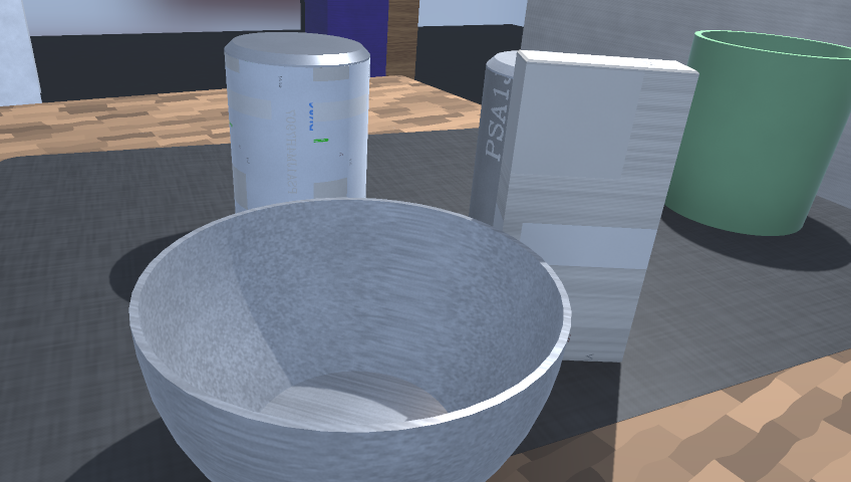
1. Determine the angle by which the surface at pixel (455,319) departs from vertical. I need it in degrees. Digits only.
26
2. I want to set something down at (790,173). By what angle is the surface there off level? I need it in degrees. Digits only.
88
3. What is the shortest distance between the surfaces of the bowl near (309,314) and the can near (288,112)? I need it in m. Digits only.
0.07
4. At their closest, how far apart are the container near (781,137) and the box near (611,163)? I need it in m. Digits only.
0.18
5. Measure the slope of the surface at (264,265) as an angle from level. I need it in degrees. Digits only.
77
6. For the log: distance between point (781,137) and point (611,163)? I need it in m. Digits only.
0.22
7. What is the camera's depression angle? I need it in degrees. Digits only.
27
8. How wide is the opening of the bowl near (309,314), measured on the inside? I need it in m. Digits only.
0.13
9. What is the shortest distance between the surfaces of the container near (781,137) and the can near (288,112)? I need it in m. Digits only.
0.22
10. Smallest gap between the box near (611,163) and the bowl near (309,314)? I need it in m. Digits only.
0.01
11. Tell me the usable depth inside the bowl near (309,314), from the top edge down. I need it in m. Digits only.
0.07
